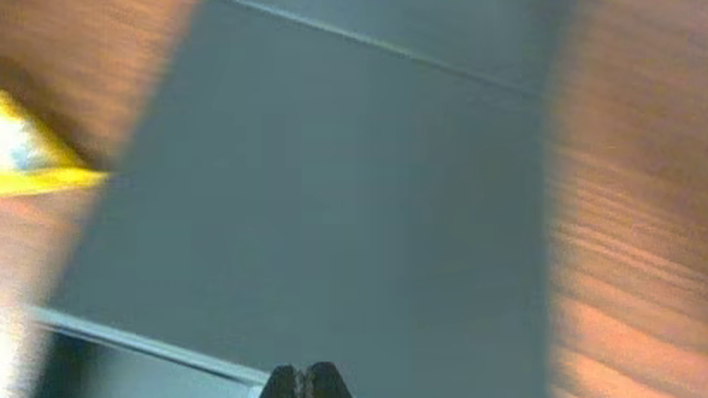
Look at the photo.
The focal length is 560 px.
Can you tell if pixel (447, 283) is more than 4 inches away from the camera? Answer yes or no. Yes.
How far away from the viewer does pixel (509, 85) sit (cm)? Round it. 31
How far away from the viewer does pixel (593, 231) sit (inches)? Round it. 12
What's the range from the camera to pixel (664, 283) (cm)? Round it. 31
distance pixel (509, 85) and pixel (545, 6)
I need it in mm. 50
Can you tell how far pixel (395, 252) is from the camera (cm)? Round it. 23
